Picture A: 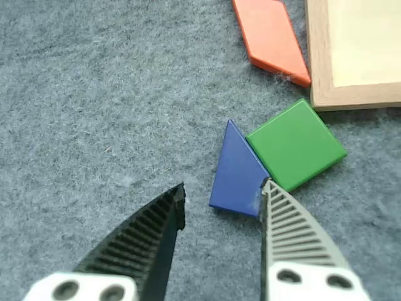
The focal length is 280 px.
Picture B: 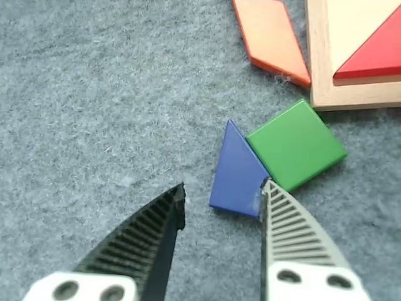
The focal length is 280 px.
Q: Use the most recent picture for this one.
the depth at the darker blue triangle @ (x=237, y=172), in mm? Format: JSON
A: {"estimate_mm": 141}
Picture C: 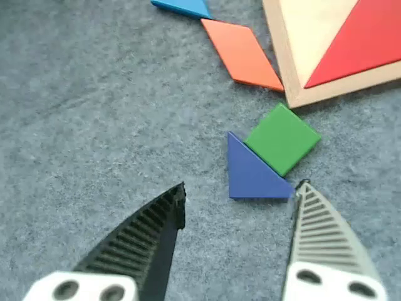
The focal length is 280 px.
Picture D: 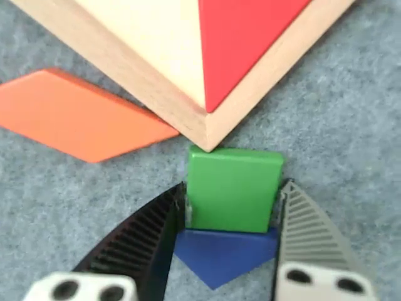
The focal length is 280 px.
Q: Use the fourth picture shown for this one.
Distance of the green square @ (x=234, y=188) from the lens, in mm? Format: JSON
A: {"estimate_mm": 107}
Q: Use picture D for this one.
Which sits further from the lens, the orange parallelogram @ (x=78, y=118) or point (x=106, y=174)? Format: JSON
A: {"estimate": "point (x=106, y=174)"}
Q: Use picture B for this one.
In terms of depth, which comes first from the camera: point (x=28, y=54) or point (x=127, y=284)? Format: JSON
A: {"estimate": "point (x=127, y=284)"}
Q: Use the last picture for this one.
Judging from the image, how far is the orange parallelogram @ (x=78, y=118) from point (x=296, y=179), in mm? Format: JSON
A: {"estimate_mm": 87}
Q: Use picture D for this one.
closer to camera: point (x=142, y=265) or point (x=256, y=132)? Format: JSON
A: {"estimate": "point (x=142, y=265)"}
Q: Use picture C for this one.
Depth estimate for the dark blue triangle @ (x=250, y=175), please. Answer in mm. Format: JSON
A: {"estimate_mm": 188}
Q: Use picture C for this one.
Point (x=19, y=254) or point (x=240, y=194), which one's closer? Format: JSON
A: {"estimate": "point (x=240, y=194)"}
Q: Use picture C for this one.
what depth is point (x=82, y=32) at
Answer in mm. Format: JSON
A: {"estimate_mm": 229}
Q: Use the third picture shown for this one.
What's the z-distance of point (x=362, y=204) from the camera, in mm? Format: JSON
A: {"estimate_mm": 181}
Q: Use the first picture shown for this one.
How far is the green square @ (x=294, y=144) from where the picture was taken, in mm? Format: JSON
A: {"estimate_mm": 137}
